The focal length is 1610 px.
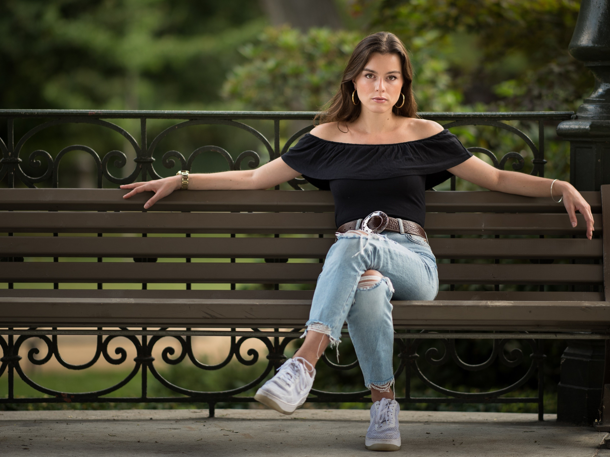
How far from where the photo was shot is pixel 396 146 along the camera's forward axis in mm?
6815

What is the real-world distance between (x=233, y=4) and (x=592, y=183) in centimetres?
3881

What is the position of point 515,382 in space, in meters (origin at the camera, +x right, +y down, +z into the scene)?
(1.14, 0.84, 8.72)

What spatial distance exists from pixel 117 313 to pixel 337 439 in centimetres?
114

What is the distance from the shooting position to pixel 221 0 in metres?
45.3

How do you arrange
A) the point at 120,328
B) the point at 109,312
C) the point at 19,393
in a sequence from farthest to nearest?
the point at 19,393, the point at 120,328, the point at 109,312

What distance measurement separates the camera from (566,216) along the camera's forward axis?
680 centimetres

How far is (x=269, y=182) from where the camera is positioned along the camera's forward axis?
275 inches

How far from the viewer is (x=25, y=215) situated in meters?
6.86

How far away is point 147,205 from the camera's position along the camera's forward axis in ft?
22.3

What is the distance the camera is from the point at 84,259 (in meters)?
22.7

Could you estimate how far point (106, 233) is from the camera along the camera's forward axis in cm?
835

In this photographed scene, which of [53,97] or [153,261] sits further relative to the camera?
[53,97]

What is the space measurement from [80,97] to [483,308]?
2904 centimetres

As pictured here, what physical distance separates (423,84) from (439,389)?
7533 millimetres

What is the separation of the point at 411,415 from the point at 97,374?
8.13 metres

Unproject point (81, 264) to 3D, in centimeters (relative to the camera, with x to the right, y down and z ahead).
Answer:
(-95, 15, 681)

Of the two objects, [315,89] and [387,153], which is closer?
[387,153]

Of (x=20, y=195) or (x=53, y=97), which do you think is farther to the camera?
(x=53, y=97)

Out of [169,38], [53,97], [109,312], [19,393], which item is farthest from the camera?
[169,38]

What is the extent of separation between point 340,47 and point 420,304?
8966 millimetres

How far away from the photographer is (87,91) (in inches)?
1373

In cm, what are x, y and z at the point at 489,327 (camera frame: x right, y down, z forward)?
(72, 39, 625)
